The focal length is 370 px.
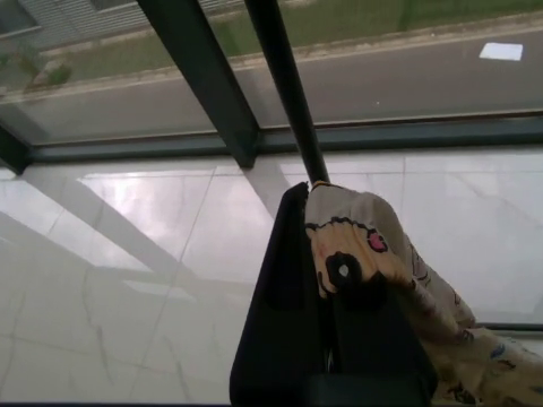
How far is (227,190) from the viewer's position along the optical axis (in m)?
1.491

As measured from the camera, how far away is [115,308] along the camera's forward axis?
4.558 feet

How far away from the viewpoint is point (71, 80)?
153.5 centimetres

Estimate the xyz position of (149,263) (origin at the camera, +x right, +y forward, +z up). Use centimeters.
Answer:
(-47.3, 143.6, -23.7)

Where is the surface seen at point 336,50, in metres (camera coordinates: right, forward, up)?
(0.209, 1.179, 0.493)

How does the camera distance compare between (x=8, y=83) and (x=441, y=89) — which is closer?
(x=441, y=89)

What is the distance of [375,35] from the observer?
1.109m

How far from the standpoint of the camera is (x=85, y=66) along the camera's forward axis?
56.95 inches

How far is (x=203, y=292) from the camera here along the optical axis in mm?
1304

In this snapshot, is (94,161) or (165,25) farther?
(94,161)

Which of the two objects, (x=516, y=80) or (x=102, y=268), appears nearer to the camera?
(x=516, y=80)

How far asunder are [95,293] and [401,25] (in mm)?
1437

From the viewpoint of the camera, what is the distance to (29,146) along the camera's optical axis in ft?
6.709

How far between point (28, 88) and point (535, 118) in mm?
2003

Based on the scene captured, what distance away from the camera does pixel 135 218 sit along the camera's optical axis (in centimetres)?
158.2

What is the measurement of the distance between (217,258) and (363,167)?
0.625 metres

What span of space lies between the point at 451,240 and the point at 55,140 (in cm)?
195.3

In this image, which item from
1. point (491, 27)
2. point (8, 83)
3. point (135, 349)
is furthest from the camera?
point (8, 83)

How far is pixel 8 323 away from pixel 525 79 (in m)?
2.107

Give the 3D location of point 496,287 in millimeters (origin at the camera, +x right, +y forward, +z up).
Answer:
(625, 1006, -235)

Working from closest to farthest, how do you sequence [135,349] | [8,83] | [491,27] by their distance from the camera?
[491,27] < [135,349] < [8,83]

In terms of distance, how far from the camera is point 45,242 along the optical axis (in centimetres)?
169.1

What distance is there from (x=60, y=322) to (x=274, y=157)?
1.061 m
